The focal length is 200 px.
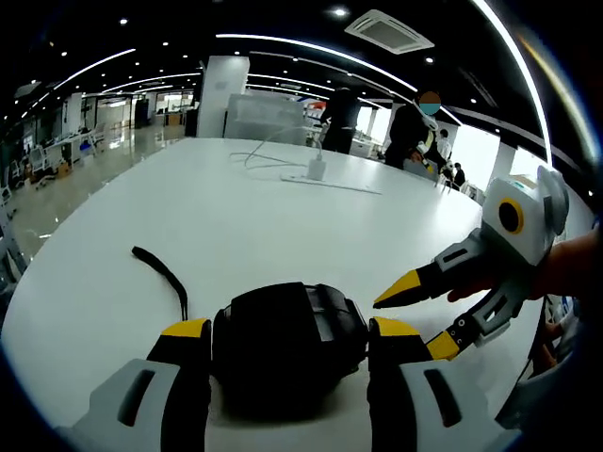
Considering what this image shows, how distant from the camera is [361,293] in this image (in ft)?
0.702

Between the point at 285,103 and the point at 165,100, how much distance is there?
5.476 metres

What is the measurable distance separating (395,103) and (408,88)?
95.6 cm

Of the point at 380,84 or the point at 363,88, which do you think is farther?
the point at 363,88

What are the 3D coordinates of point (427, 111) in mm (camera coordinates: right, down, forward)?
(960, -863, 1030)

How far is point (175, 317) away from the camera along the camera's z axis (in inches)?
5.57

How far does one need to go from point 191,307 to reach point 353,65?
5.312m

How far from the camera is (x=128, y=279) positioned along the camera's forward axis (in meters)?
0.156

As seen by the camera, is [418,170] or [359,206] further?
[418,170]

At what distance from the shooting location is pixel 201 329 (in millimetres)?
88

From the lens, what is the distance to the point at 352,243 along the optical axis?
30.0 centimetres

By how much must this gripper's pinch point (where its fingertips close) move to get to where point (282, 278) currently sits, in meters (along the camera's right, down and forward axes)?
(-0.019, -0.004, 0.099)

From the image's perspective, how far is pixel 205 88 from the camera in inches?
111.42

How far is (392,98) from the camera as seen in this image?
14.989ft

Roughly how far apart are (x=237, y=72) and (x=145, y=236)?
4174 millimetres

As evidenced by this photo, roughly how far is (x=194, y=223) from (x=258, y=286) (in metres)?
0.149

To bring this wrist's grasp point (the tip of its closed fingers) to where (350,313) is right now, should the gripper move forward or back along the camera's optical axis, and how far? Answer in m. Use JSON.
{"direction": "back", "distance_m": 0.029}

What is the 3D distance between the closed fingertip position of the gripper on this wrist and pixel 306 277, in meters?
0.107

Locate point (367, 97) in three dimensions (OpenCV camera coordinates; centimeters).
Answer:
(225.9, -415.8, 497.1)

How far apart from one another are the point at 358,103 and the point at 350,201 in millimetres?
2216

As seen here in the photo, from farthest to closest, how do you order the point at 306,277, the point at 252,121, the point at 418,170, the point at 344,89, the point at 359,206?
the point at 344,89 > the point at 418,170 > the point at 252,121 > the point at 359,206 > the point at 306,277

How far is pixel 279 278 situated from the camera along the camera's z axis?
214 mm

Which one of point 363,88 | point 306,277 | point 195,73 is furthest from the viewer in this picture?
point 363,88

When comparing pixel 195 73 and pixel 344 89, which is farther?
pixel 195 73

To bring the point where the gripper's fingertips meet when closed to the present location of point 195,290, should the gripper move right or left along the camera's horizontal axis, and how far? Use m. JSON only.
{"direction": "left", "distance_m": 0.105}

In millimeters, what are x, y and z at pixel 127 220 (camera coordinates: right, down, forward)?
(-274, -14, 237)

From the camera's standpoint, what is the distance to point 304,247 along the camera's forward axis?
0.271 metres
